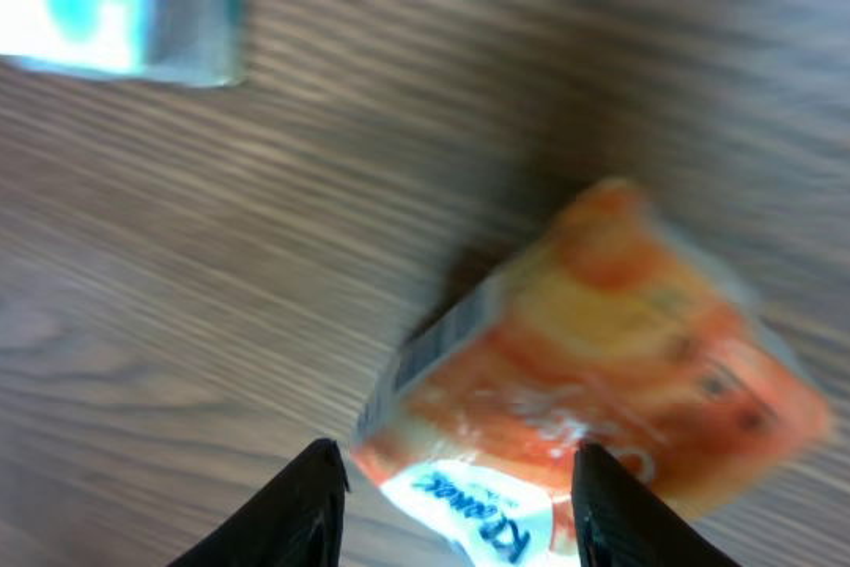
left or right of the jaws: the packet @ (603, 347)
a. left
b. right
b
